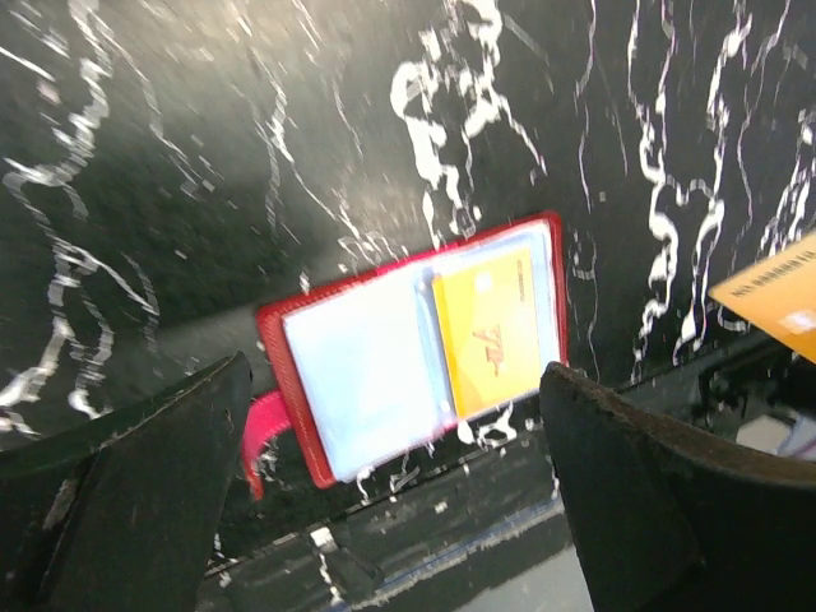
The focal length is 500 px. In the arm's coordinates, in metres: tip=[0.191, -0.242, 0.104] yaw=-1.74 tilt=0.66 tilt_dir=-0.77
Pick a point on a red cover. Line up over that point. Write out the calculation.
Red cover: pixel (270, 315)
Going straight down, the gripper lands at: (321, 295)
Offset right in the picture ≈ -0.022 m
Offset up in the picture ≈ -0.007 m
Picture right, in the arm's axes = (cos(yaw), sin(yaw)) = (cos(-1.74), sin(-1.74)) = (-0.168, -0.986)
Picture up, in the arm's axes = (-sin(yaw), cos(yaw)) = (0.986, -0.168)
Move = offset right × picture right + offset up × picture up = -0.022 × (-0.168, -0.986) + (-0.007) × (0.986, -0.168) = (-0.003, 0.023) m
New position = tip + move = (0.191, -0.242) + (-0.003, 0.023) = (0.188, -0.219) m
Length of the move = √((-0.003)² + 0.023²) = 0.023 m
Lined up to begin with (within 0.02 m)? 0.023 ≥ 0.02, so no
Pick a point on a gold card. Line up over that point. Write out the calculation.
Gold card: pixel (486, 300)
Going straight down, the gripper lands at: (321, 295)
Offset right in the picture ≈ 0.082 m
Offset up in the picture ≈ -0.011 m
Picture right, in the arm's axes = (cos(yaw), sin(yaw)) = (cos(-1.74), sin(-1.74)) = (-0.168, -0.986)
Picture up, in the arm's axes = (-sin(yaw), cos(yaw)) = (0.986, -0.168)
Move = offset right × picture right + offset up × picture up = 0.082 × (-0.168, -0.986) + (-0.011) × (0.986, -0.168) = (-0.025, -0.079) m
New position = tip + move = (0.191, -0.242) + (-0.025, -0.079) = (0.166, -0.321) m
Length of the move = √((-0.025)² + (-0.079)²) = 0.083 m
Lined up to begin with (within 0.02 m)? 0.083 ≥ 0.02, so no
